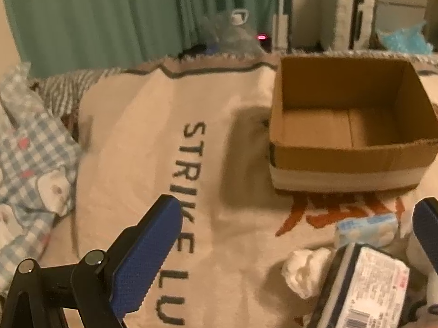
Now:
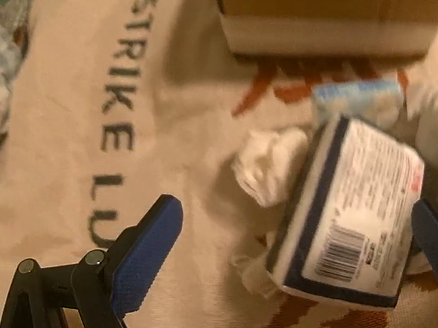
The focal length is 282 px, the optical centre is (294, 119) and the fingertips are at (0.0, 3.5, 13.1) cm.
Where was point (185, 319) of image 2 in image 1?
out of view
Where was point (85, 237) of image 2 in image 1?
[152, 315]
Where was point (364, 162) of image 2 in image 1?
[370, 272]
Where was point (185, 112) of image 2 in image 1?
[239, 230]
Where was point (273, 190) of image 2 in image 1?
[310, 288]
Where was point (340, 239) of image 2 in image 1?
[354, 316]
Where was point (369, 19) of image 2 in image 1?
[376, 170]
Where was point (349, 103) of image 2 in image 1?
[361, 233]
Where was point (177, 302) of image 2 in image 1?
out of view
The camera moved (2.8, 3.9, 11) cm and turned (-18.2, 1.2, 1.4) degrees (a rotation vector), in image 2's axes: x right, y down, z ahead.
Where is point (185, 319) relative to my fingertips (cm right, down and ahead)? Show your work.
In image 1: out of view, so can't triangulate
Depth by eye ≈ 16.4 cm
Right of the camera ≈ -8.4 cm
Down from the camera ≈ 15.3 cm
From the fingertips = (right, down, depth) - fingertips = (-8.4, 15.3, 16.4) - (0.0, 3.5, 13.1) = (-8.4, 11.8, 3.3) cm
Is that point where the fingertips would close? no
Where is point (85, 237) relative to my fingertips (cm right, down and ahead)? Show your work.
In image 1: (152, 315)
Lens distortion: too large to triangulate
Depth by eye ≈ 19.9 cm
Right of the camera ≈ -20.4 cm
Down from the camera ≈ 11.4 cm
From the fingertips = (right, down, depth) - fingertips = (-20.4, 11.4, 19.9) - (0.0, 3.5, 13.1) = (-20.4, 7.9, 6.8) cm
Is that point where the fingertips would close? no
